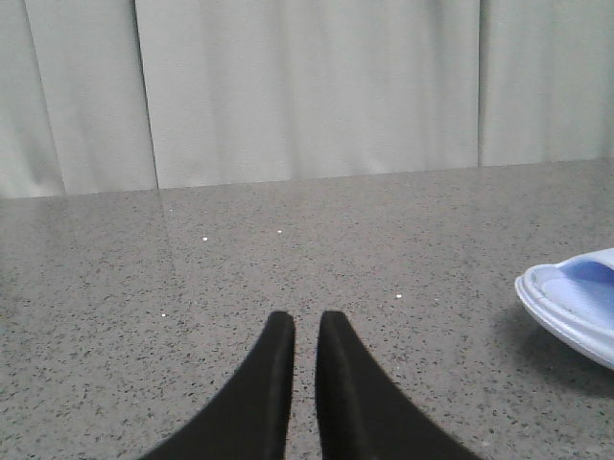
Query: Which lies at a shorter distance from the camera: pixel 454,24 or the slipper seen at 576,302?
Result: slipper seen at 576,302
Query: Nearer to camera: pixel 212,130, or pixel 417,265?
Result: pixel 417,265
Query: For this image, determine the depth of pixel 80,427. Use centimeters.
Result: 23.3
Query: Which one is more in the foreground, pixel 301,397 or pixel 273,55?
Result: pixel 301,397
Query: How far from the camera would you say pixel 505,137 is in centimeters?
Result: 63.8
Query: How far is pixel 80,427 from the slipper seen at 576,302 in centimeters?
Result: 26.8
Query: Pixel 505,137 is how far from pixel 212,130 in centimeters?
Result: 38.7
